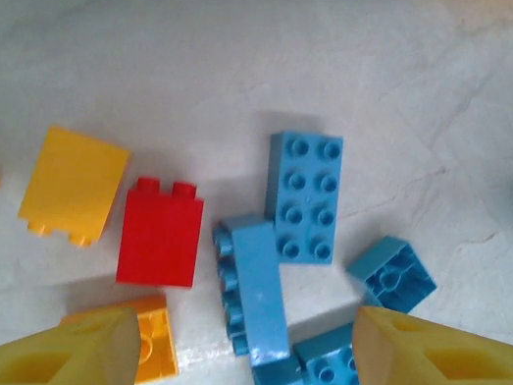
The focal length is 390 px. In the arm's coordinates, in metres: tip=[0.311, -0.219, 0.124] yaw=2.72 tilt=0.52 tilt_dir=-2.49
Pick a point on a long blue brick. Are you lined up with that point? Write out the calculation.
Long blue brick: at (253, 290)
Spot straight below the gripper: (199, 265)
Gap right in the picture ≈ 0.024 m
Gap up in the picture ≈ -0.012 m
Picture right, in the arm's axes = (cos(yaw), sin(yaw)) = (cos(2.72), sin(2.72)) = (-0.912, 0.409)
Picture up, in the arm's axes = (-sin(yaw), cos(yaw)) = (-0.409, -0.912)
Move = gap right · picture right + gap up · picture up = 0.024 · (-0.912, 0.409) + (-0.012) · (-0.409, -0.912) = (-0.017, 0.021) m
New position = tip + move = (0.311, -0.219) + (-0.017, 0.021) = (0.294, -0.198) m
Length of the move = √((-0.017)² + 0.021²) = 0.027 m
Lined up (within 0.02 m)? 0.027 ≥ 0.02, so no
